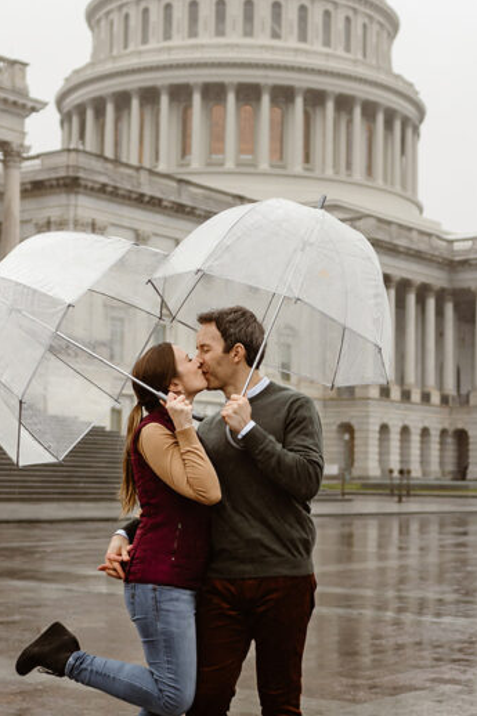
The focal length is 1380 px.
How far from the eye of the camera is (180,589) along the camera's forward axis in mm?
5588

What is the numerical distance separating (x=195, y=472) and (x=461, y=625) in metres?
8.68

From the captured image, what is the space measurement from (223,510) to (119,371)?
2.92 ft

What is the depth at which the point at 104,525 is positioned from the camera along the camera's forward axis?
2943 centimetres

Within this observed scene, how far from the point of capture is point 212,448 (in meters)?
5.67

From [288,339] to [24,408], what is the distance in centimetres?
134

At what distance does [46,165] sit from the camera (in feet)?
227

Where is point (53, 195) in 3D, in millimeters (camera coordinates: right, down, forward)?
(-9180, -8054, 69069)

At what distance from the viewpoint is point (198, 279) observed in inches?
253

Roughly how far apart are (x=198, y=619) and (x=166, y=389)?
97cm

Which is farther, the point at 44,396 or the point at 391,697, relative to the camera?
the point at 391,697

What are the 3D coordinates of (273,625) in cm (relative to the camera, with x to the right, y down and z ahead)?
(14, 109, 560)

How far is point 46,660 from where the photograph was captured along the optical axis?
5.78 meters

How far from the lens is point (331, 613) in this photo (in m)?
14.5

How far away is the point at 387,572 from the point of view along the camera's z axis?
19547mm

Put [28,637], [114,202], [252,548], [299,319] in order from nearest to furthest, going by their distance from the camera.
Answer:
[252,548] < [299,319] < [28,637] < [114,202]

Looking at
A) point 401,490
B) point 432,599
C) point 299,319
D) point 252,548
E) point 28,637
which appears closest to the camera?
point 252,548

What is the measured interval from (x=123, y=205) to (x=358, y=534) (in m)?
44.2

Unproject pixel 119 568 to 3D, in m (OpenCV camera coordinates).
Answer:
(-0.50, 0.89, 5.82)

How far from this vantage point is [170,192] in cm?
7490

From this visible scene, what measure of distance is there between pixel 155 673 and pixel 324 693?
4250 mm

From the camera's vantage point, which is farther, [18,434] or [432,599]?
[432,599]
